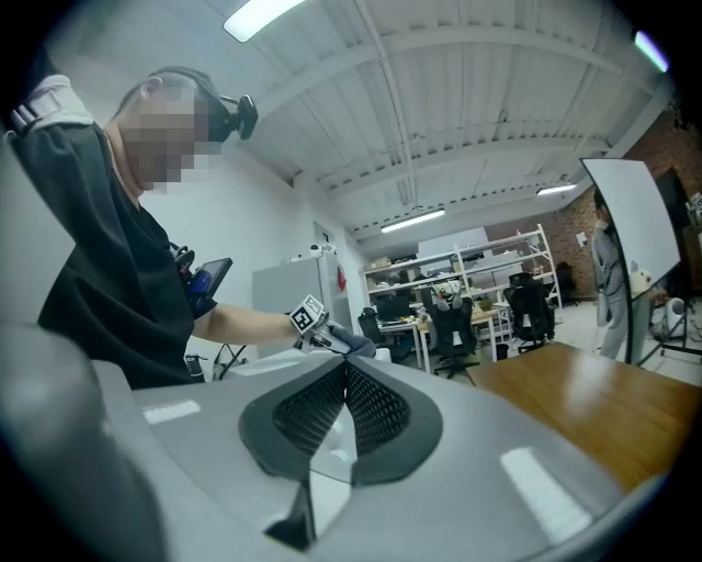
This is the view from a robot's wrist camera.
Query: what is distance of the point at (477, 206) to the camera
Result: Around 109.7in
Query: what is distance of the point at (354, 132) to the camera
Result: Around 57.1in
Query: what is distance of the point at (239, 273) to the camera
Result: Around 42.3in
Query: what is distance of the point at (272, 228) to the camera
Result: Around 57.7in
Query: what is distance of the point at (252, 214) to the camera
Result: Around 50.0in
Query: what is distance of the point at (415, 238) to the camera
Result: Around 139.0in
